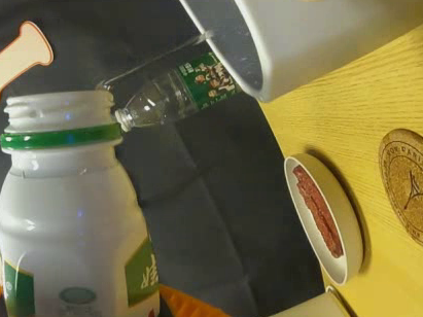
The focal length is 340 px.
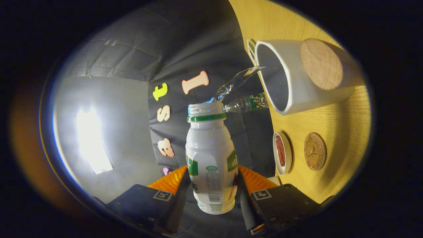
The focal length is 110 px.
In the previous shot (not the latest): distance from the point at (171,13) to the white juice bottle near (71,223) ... 81.8 cm
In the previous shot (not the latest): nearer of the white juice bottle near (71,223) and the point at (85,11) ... the white juice bottle near (71,223)
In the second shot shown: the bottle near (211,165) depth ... 9.0 cm
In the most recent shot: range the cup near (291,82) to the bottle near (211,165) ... 9.5 cm
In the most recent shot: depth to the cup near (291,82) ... 4.7 cm
